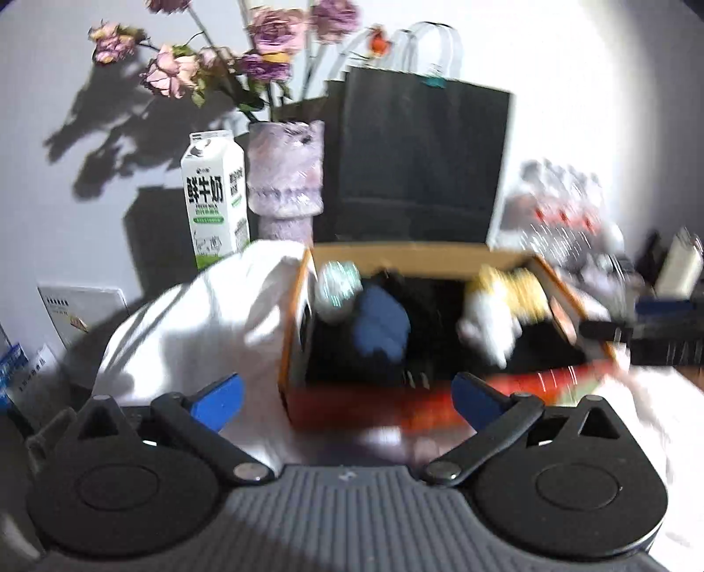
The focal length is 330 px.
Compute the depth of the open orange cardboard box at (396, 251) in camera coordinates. Its depth is about 41.7 centimeters.
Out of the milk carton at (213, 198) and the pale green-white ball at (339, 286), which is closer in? The pale green-white ball is closest.
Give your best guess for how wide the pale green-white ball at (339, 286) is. Close to 5.0 centimeters.
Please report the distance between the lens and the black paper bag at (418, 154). Maybe 44.4 centimeters.
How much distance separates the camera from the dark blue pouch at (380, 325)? Approximately 31.4 centimeters.
